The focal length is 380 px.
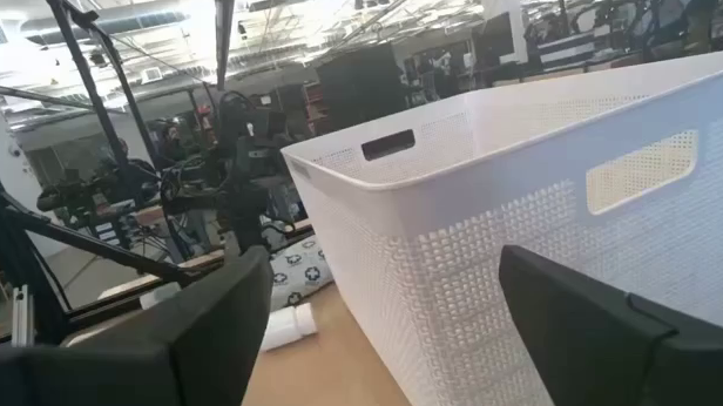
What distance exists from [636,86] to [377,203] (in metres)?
0.317

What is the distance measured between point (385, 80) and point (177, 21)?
2.990 meters

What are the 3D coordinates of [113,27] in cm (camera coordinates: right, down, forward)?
(-272.4, -192.7, 412.5)

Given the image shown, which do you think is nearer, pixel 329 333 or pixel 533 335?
pixel 533 335

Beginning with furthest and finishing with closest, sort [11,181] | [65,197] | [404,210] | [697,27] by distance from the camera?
[11,181] → [697,27] → [65,197] → [404,210]

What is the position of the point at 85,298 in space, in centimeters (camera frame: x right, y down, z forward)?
(-57.0, 19.7, 77.7)

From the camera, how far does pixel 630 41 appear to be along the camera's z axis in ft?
10.625

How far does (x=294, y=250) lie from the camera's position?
2.022 feet

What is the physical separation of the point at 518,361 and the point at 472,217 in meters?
0.094

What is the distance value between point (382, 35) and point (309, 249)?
4505 mm

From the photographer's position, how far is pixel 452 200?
173 mm

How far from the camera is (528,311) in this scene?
0.092 metres

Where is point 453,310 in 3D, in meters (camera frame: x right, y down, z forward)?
(0.046, 0.053, 0.190)

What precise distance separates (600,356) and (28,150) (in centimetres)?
521.2

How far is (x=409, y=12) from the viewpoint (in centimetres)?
444.7

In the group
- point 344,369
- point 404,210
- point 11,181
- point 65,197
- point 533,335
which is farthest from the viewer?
point 11,181

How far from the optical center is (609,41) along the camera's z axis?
331.4 centimetres

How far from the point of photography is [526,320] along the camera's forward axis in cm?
9.4

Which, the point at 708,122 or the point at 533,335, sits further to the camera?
the point at 708,122

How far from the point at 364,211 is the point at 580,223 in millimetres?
114

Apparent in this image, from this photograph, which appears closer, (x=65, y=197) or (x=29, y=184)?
(x=65, y=197)

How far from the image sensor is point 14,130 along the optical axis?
3.844m

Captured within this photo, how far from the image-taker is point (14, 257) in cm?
62.2
